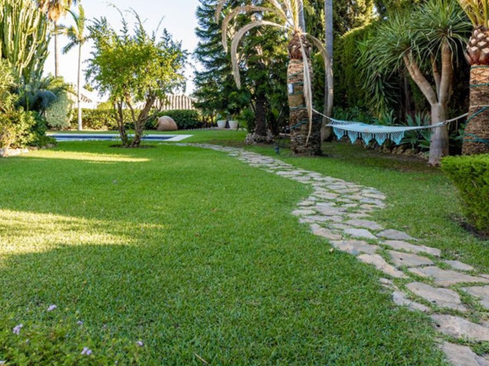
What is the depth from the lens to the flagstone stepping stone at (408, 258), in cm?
317.2
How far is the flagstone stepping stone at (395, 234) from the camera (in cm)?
378.1
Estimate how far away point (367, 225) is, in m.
4.11
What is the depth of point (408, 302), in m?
2.47
